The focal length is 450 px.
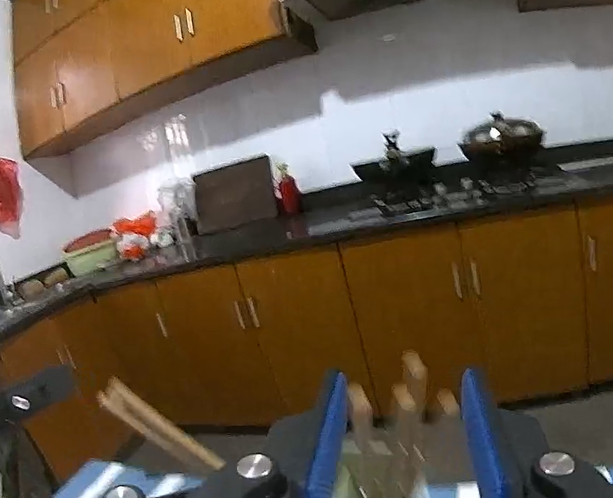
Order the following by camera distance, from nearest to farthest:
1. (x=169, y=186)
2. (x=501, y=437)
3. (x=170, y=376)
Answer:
(x=501, y=437)
(x=170, y=376)
(x=169, y=186)

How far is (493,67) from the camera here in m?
1.646

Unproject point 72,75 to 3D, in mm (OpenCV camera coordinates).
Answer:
(-1178, -826, 1862)

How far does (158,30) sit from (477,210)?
1.462m

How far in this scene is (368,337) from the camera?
1477mm

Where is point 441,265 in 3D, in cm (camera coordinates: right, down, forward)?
(41.3, 5.0, 134.2)

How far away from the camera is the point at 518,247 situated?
125.6cm

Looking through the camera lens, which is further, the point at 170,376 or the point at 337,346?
the point at 170,376

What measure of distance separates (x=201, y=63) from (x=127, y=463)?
1.678 m

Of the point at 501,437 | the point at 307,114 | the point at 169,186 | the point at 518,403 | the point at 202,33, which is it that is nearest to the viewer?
the point at 501,437

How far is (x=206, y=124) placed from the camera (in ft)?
6.906

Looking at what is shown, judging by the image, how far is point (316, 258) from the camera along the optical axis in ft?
4.791

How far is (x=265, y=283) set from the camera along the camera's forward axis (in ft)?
5.041

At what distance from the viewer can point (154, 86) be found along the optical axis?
1.759 meters

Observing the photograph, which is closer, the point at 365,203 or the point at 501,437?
the point at 501,437

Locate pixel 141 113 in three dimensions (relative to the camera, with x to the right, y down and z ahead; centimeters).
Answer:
(-86.2, -68.1, 211.9)

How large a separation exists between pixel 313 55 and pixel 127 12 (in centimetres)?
88.7

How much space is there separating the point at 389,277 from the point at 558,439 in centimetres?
76.8

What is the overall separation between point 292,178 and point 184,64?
2.259ft

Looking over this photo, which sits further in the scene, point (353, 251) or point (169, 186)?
point (169, 186)

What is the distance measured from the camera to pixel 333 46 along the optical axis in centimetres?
183.8

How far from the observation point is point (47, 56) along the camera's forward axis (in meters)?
1.893

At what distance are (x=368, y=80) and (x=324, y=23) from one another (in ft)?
1.115
